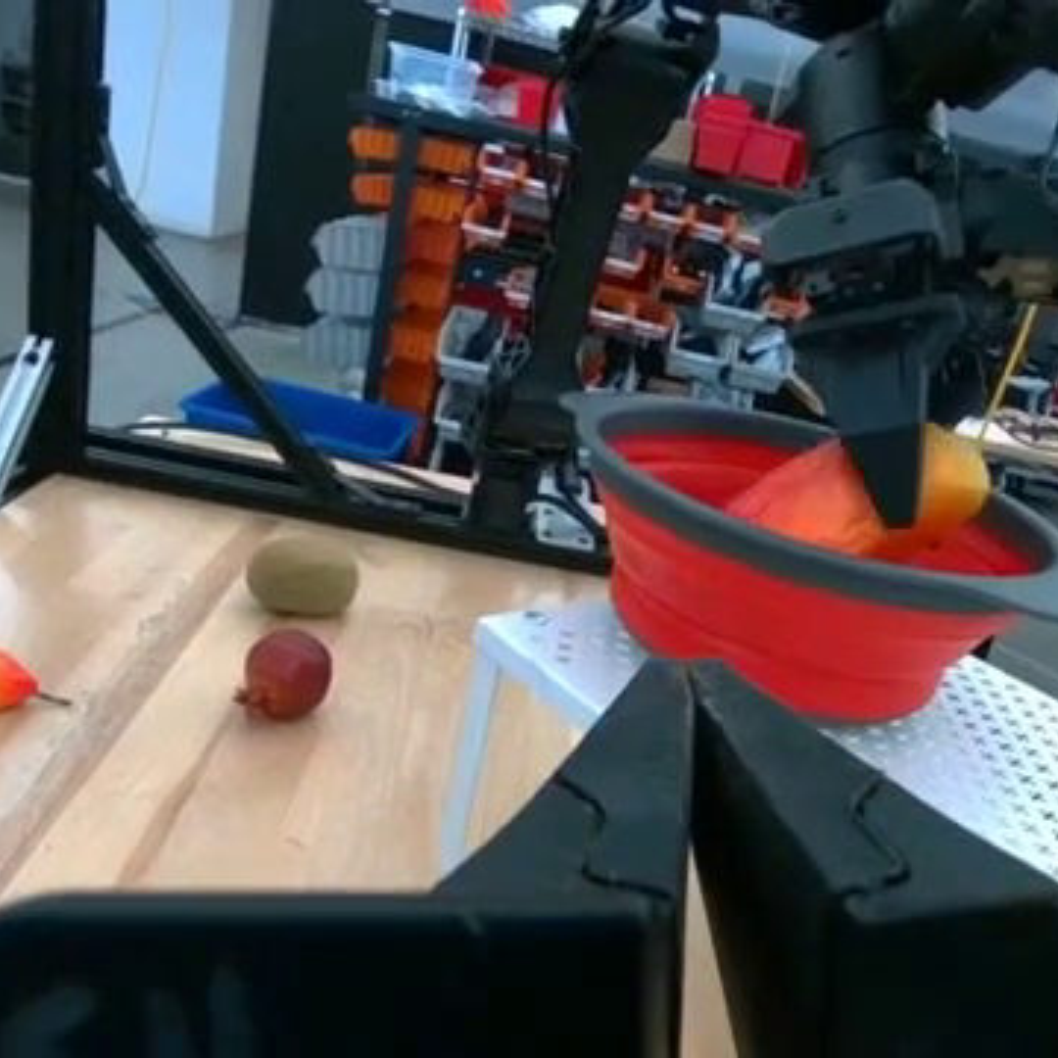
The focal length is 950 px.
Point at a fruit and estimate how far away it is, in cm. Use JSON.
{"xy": [292, 662], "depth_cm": 51.0}
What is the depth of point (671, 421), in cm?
45.1
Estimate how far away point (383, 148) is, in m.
2.619
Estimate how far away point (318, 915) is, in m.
0.035
